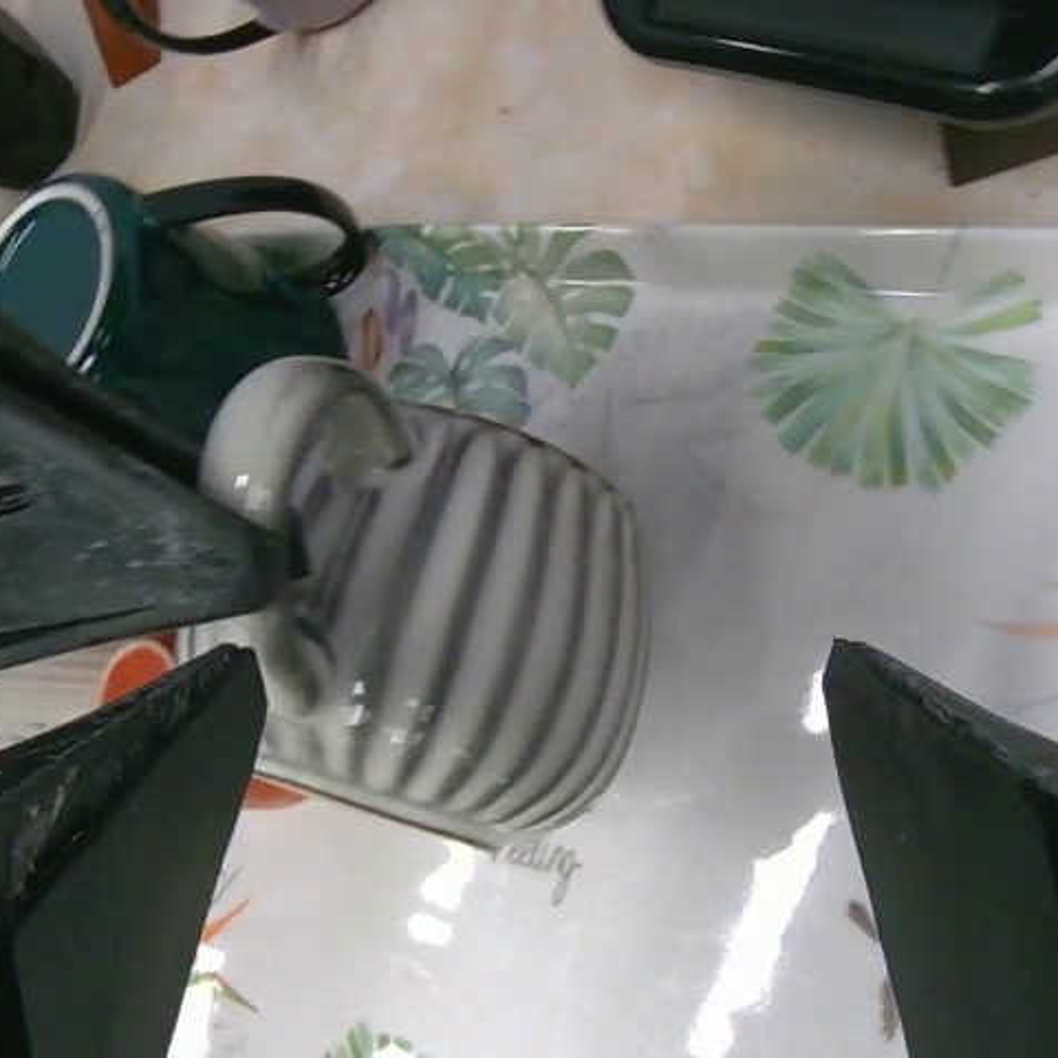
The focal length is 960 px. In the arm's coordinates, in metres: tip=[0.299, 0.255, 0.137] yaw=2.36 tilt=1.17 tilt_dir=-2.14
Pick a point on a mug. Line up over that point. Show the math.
Mug: at (452, 644)
Spot straight below the gripper: (614, 683)
Offset right in the picture ≈ -0.017 m
Offset up in the picture ≈ 0.004 m
Picture right, in the arm's axes = (cos(yaw), sin(yaw)) = (cos(2.36), sin(2.36)) = (-0.710, 0.704)
Picture up, in the arm's axes = (-sin(yaw), cos(yaw)) = (-0.704, -0.710)
Move = offset right × picture right + offset up × picture up = -0.017 × (-0.710, 0.704) + 0.004 × (-0.704, -0.710) = (0.009, -0.015) m
Goal = tip + move = (0.299, 0.255) + (0.009, -0.015) = (0.308, 0.240) m
Length of the move = √(0.009² + (-0.015)²) = 0.017 m
Lined up before the move (within 0.02 m)? 0.017 < 0.02, so yes
